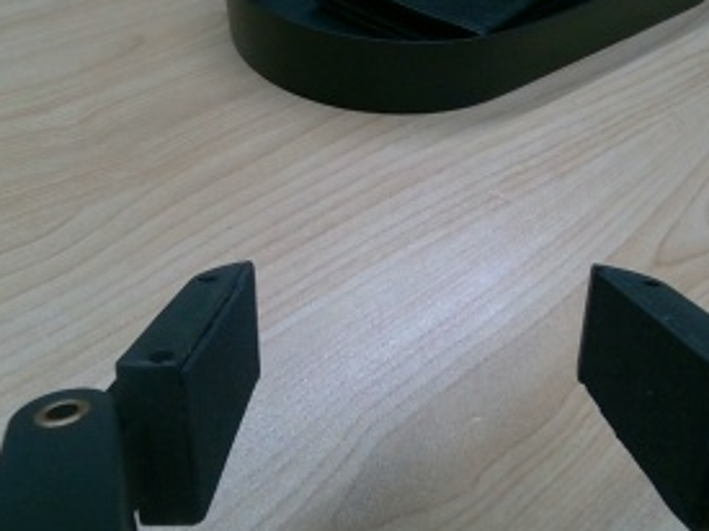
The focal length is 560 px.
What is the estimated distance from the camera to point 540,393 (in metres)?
0.147

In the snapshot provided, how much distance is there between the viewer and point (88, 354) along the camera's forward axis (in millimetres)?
151

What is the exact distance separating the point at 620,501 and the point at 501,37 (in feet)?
0.540

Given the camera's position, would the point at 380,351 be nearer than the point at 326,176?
Yes

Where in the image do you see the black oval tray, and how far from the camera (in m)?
[491, 70], 0.221 m

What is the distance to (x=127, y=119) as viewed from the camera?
0.712 feet

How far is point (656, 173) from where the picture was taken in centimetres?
20.5

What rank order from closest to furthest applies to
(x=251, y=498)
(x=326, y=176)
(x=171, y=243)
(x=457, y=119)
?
(x=251, y=498)
(x=171, y=243)
(x=326, y=176)
(x=457, y=119)

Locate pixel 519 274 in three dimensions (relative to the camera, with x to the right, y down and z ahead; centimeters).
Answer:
(5.1, 0.3, 17.3)

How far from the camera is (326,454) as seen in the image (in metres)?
0.135

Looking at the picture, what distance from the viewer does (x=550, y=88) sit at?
0.239m

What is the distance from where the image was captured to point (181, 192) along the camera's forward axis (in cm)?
19.2

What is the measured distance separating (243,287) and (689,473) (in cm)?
7.0

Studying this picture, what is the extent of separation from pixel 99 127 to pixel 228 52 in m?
0.069

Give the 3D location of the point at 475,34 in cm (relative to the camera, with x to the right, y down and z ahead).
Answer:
(4.9, -9.3, 22.4)

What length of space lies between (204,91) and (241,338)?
0.166 meters

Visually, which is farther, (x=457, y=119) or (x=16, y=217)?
(x=457, y=119)

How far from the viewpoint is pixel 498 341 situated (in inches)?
6.18
